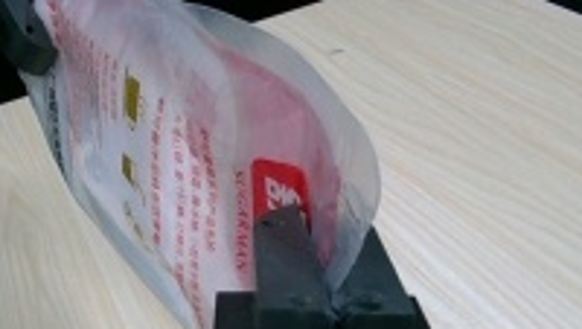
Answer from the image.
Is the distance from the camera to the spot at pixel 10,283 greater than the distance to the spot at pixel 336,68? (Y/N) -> N.
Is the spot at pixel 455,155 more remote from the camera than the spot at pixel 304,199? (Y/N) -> Y.
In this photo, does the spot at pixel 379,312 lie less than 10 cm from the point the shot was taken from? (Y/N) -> Y.
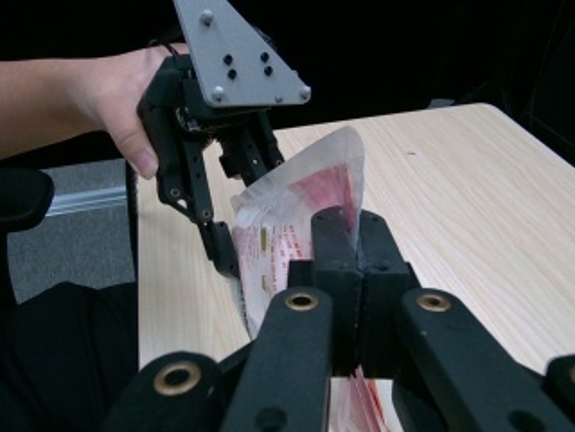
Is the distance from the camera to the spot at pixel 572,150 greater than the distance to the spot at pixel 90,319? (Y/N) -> Y.
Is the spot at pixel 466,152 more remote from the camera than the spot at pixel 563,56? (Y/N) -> N.
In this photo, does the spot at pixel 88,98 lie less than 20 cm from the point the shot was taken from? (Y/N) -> N.
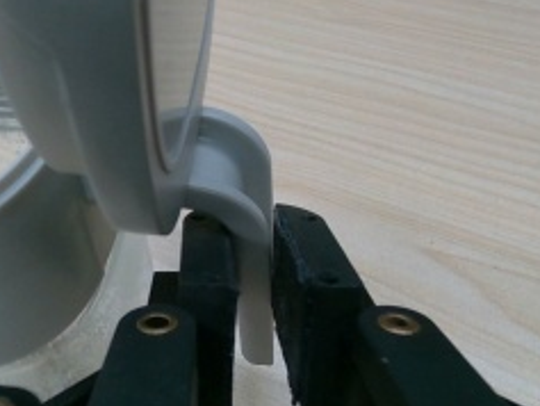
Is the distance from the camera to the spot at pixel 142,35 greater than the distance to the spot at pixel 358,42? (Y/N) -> N.
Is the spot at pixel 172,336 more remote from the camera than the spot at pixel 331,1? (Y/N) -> N.
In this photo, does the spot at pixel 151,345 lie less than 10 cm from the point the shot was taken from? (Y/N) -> Y.
